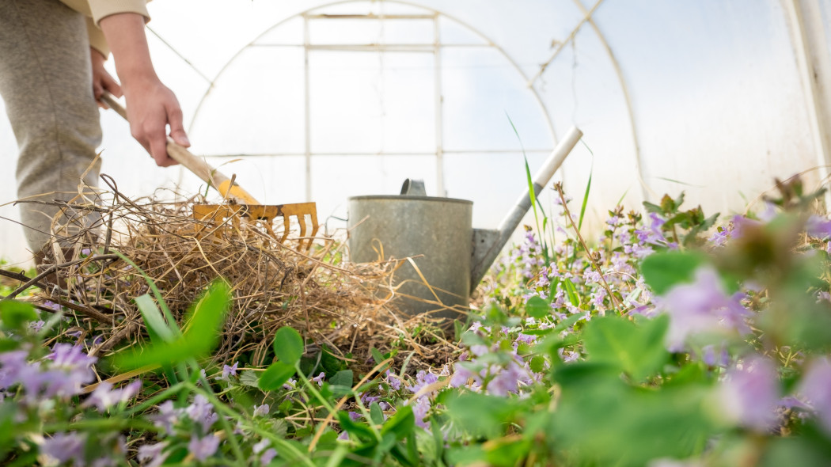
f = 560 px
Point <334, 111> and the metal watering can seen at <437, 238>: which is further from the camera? point <334, 111>
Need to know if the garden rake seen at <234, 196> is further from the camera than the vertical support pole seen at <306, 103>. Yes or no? No
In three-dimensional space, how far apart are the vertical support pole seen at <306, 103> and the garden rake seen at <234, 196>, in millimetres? 3049
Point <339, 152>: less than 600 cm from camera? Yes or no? Yes
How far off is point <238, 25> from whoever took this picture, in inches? 136.1
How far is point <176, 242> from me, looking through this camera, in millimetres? 695
